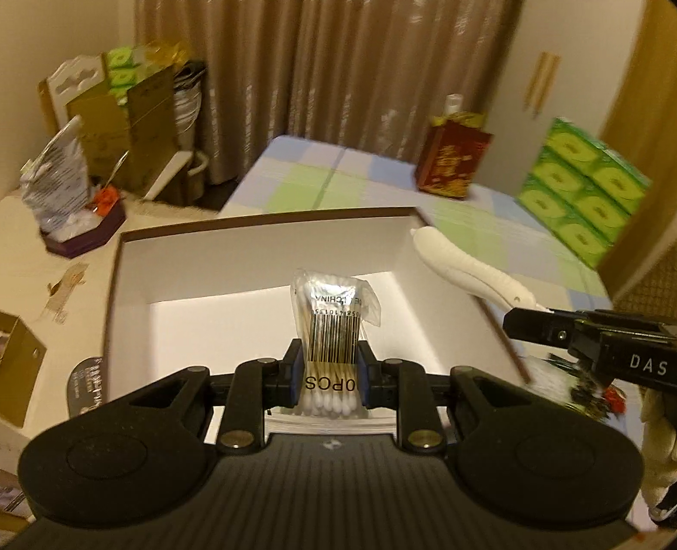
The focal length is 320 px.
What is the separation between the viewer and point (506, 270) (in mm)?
507

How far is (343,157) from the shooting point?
2.168ft

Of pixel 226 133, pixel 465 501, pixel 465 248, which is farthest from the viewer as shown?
pixel 226 133

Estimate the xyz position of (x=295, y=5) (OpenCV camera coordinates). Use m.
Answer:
(-0.176, -1.133, 0.988)

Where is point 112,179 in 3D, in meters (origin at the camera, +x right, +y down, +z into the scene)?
(-0.751, -0.315, 0.842)

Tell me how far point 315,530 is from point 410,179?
67.2 centimetres

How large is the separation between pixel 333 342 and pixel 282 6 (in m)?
1.455

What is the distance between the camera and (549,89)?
73.5cm

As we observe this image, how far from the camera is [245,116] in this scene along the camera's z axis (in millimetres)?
1395

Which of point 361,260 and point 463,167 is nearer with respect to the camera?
point 361,260

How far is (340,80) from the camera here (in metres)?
1.283

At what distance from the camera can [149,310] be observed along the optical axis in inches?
13.27

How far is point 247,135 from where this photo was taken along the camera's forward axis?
1463 millimetres

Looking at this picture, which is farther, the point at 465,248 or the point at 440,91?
the point at 440,91

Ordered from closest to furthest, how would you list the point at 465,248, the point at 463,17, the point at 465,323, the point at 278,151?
the point at 465,323, the point at 465,248, the point at 278,151, the point at 463,17

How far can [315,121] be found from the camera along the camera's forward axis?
142.8cm

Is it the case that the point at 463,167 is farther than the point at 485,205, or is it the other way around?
the point at 485,205

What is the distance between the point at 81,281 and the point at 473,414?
2.944 feet

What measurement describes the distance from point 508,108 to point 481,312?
115.2cm

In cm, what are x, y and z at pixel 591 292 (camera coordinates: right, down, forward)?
(53.1, 3.9, 51.9)

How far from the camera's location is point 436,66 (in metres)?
1.166

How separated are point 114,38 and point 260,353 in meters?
1.888

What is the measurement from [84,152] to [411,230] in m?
1.074
